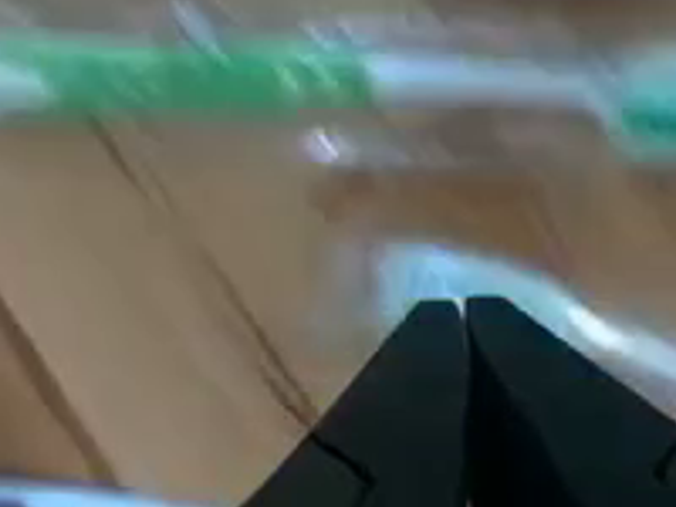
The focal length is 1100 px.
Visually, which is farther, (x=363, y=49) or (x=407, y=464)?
(x=363, y=49)

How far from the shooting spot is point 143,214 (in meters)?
0.174

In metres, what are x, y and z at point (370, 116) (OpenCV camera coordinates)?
(0.005, -0.020, 0.161)

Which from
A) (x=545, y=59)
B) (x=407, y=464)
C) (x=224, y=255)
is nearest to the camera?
(x=407, y=464)

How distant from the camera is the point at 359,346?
6.77 inches

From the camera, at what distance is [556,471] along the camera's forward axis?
0.233 feet

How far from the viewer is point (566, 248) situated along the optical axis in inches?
6.36

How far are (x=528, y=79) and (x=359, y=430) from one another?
0.089 meters

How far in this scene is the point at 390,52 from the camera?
0.157 metres

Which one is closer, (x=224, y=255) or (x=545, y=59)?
(x=545, y=59)

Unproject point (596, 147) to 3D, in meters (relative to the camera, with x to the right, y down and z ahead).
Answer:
(0.038, -0.016, 0.157)

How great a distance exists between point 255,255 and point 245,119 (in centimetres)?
2.1

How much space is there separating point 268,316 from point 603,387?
0.096 metres

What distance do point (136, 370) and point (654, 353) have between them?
0.081 metres

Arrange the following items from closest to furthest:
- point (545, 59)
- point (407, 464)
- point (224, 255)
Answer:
point (407, 464)
point (545, 59)
point (224, 255)

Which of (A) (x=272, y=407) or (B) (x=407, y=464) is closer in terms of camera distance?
(B) (x=407, y=464)

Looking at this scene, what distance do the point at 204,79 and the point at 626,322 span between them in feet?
0.239

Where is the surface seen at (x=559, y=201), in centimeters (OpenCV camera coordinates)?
(3.3, -0.8, 16.1)

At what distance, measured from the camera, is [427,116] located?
0.160 m

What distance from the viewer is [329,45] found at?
0.159 metres

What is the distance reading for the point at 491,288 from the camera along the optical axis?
0.538 feet

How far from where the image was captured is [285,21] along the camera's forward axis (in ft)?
0.528
